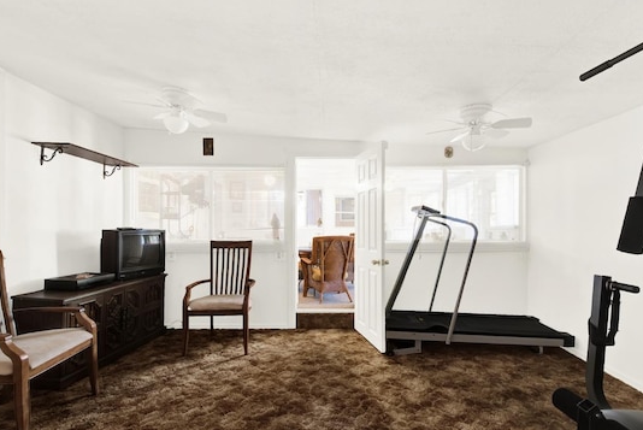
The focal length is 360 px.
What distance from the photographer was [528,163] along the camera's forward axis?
448 cm

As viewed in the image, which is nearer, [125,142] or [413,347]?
[413,347]

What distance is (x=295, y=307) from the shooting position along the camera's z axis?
14.4ft

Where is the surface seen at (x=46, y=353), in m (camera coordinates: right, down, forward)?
(-1.68, 0.85, 2.18)

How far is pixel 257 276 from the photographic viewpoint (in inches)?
175

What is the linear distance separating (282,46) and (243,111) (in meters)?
1.41

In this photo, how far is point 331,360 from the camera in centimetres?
334

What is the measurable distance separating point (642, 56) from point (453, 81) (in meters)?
1.07

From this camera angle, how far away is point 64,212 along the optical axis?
3.41m

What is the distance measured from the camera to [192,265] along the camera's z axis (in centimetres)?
441

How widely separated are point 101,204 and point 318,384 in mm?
3050

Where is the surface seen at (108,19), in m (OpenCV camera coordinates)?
(-1.17, -1.08, 2.03)

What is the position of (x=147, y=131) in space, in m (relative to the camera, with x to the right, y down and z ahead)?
(-2.13, -1.01, 4.45)

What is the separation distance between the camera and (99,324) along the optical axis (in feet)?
10.2

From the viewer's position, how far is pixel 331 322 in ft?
14.4

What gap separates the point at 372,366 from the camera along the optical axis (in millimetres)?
3196

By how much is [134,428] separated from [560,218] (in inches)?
170

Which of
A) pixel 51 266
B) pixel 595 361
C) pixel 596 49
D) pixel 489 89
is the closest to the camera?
pixel 595 361

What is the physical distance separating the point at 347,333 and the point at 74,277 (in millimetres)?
2830

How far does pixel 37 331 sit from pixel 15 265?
618mm

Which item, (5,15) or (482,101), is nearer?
(5,15)

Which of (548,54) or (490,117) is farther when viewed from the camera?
(490,117)

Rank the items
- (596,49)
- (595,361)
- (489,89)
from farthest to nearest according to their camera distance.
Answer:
1. (489,89)
2. (596,49)
3. (595,361)
